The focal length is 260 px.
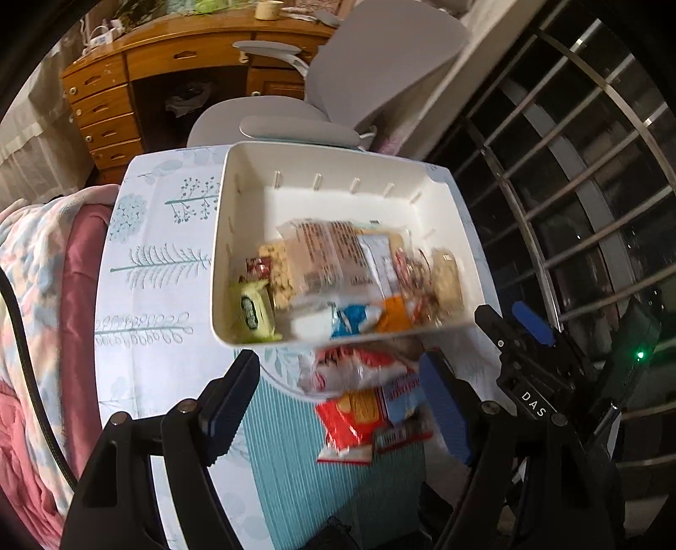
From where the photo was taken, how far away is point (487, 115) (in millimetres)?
503

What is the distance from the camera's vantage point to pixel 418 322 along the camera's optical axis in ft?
1.016

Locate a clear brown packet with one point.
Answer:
[334, 254]

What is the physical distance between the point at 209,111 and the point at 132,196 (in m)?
0.562

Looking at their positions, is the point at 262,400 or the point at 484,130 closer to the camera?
the point at 262,400

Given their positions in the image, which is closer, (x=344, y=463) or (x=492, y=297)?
(x=344, y=463)

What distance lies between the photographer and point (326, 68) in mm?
577

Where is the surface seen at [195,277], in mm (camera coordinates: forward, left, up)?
(297, 179, 13)

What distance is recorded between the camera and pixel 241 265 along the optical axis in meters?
0.311

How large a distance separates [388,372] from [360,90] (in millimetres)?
611

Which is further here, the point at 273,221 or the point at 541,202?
the point at 541,202

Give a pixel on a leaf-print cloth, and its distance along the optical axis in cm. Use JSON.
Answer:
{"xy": [156, 262], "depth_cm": 28.5}

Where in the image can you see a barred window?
(592, 178)

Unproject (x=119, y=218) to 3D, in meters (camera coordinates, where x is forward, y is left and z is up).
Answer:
(0.282, 0.329, 0.103)

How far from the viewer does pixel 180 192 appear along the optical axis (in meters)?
0.325

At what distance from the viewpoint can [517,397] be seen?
128mm

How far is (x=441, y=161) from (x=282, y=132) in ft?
1.843

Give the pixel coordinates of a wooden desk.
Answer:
[140, 68]

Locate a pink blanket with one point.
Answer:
(38, 339)

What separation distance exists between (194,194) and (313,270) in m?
0.232

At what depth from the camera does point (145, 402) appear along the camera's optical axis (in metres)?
0.228

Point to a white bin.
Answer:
(237,203)

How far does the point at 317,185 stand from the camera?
0.370 m
